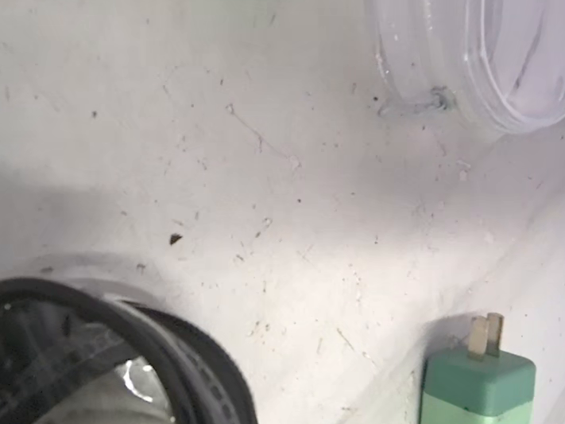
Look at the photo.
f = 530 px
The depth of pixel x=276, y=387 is 16 cm.
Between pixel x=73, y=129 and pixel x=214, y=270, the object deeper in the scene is pixel x=214, y=270.
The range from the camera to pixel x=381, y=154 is 19 cm.
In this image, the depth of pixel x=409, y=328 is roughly 21 cm.
